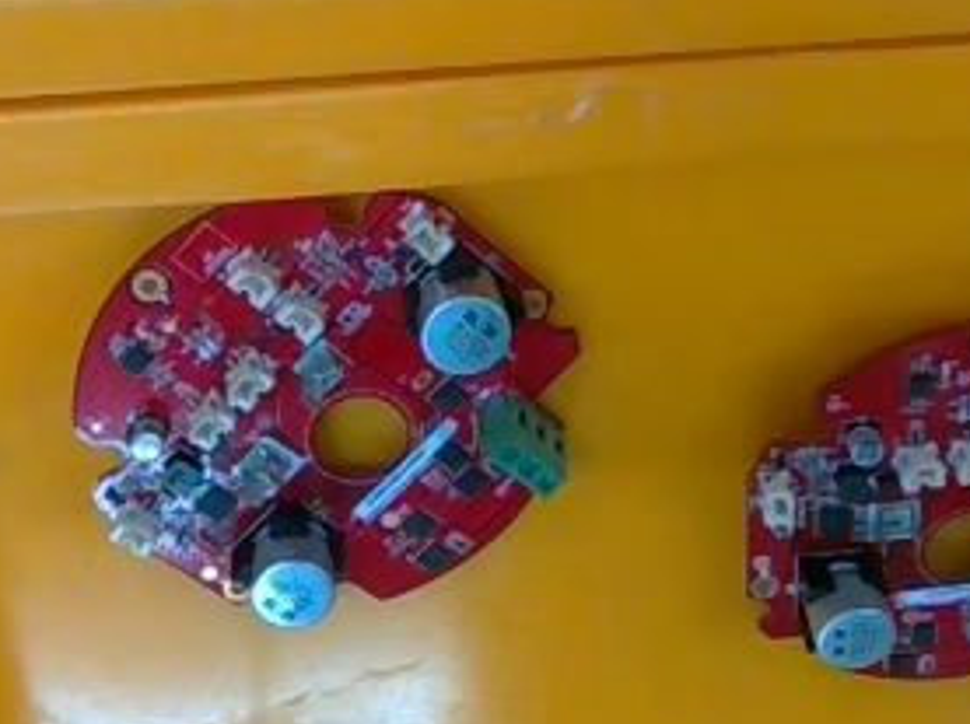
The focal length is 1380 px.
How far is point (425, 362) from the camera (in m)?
0.26
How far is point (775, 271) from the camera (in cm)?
26.4
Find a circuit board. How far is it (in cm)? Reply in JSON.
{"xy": [208, 382], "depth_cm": 25.7}
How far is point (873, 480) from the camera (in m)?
0.27
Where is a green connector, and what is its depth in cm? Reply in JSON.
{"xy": [530, 445], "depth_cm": 26.2}
